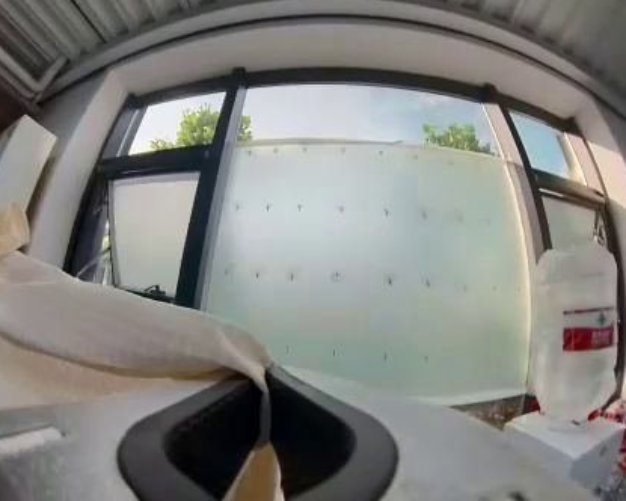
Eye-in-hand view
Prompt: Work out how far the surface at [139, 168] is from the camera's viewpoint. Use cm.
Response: 103.4

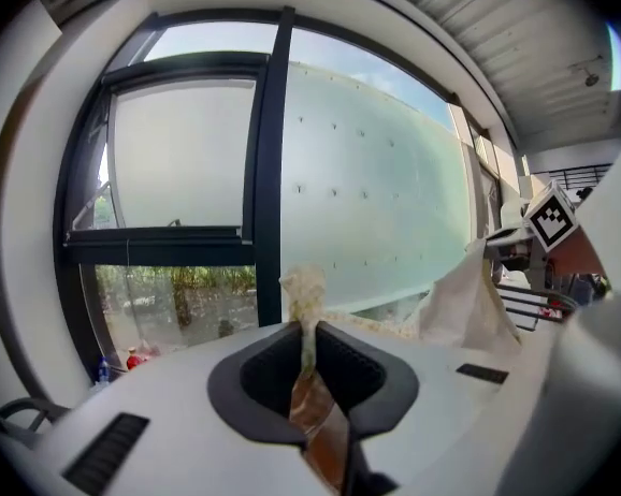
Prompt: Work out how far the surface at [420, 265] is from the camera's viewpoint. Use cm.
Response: 83.6

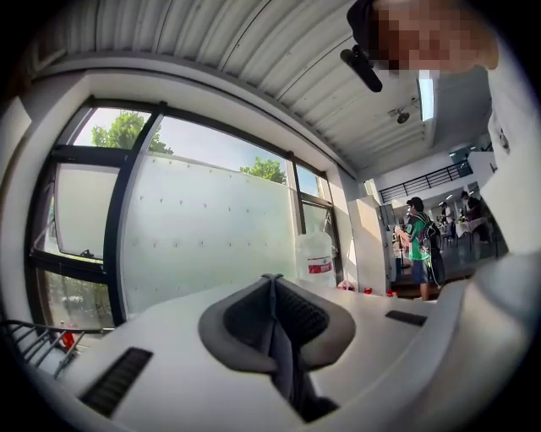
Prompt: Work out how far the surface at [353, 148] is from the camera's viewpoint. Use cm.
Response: 202.5

